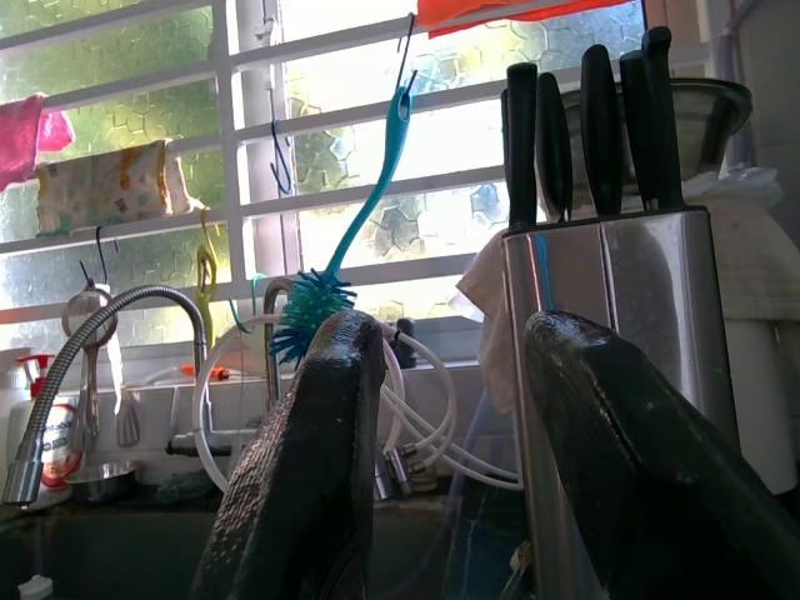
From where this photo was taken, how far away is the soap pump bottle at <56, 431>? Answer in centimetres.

It's about 64.0 cm away.

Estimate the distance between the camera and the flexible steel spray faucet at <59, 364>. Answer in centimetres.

46.9 cm from the camera.

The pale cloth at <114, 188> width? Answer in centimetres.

It measures about 10.9 cm.

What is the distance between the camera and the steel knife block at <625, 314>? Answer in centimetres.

About 25.6 cm from the camera.

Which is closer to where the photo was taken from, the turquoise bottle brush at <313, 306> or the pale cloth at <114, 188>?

The nearer one is the turquoise bottle brush.

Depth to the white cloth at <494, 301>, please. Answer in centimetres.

Around 45.0 cm.

